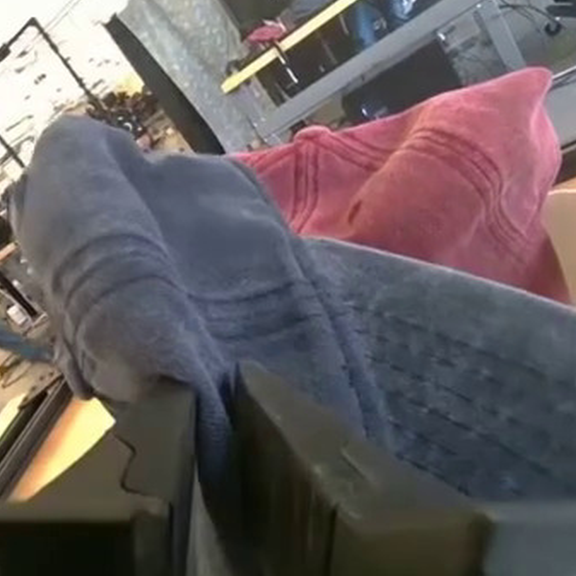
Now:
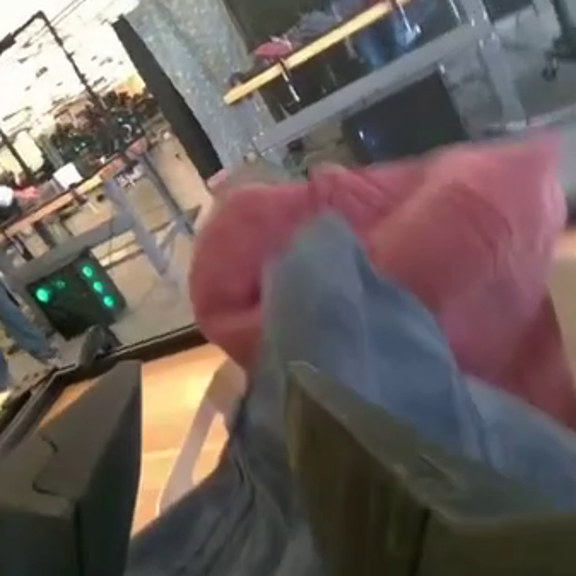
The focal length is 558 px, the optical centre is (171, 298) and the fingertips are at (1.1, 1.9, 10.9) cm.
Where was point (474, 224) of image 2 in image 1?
[459, 167]
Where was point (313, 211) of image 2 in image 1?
[296, 173]
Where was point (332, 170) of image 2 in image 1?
[316, 133]
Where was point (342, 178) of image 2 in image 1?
[324, 139]
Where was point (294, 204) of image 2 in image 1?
[277, 168]
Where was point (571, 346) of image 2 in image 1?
[575, 288]
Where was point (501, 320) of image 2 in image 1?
[497, 268]
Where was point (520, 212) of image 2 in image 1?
[505, 149]
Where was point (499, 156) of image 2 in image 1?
[480, 93]
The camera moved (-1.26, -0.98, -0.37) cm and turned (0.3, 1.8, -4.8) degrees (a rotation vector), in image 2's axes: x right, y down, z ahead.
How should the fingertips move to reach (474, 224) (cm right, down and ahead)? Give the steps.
Match in image 1: (459, 167)
Lens distortion: small
With the camera's turn undone = (459, 167) rotated by (-0.3, -1.8, 4.8) degrees = (446, 196)
Disparity in x = 446 − 474 = -28 px
Pixels from centre = 446 − 171 = 275 px
Depth = (focal length × move right − pixels from centre × move ahead) ÷ disparity = (558 × (-1.26) − 275 × (-0.37)) ÷ (-28) = (-703.08 − (-101.75)) ÷ (-28) = -601.33 ÷ (-28) = 21.5 cm
Right of the camera = (x − centre x) × depth ÷ focal length = (474 − 171) × 21.5 ÷ 558 = 11.7 cm
Down from the camera = (y − centre y) × depth ÷ focal length = (224 − 298) × 21.5 ÷ 558 = -2.9 cm
Offset = (right, down, depth) − fingertips = (11.7, -2.9, 21.5) − (1.1, 1.9, 10.9) = (10.6, -4.8, 10.6) cm
Between the fingers? no
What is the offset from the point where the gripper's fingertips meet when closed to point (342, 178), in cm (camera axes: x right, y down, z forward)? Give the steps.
Match in image 1: (324, 139)
Lens distortion: small
With the camera's turn undone = (324, 139) rotated by (-0.3, -1.8, 4.8) degrees = (318, 156)
Disparity in x = 318 − 342 = -24 px
Pixels from centre = 318 − 171 = 147 px
Depth = (focal length × move right − pixels from centre × move ahead) ÷ disparity = (558 × (-1.26) − 147 × (-0.37)) ÷ (-24) = (-703.08 − (-54.39)) ÷ (-24) = -648.69 ÷ (-24) = 27.0 cm
Right of the camera = (x − centre x) × depth ÷ focal length = (342 − 171) × 27.0 ÷ 558 = 8.3 cm
Down from the camera = (y − centre y) × depth ÷ focal length = (178 − 298) × 27.0 ÷ 558 = -5.8 cm
Offset = (right, down, depth) − fingertips = (8.3, -5.8, 27.0) − (1.1, 1.9, 10.9) = (7.2, -7.7, 16.1) cm
Between the fingers? no
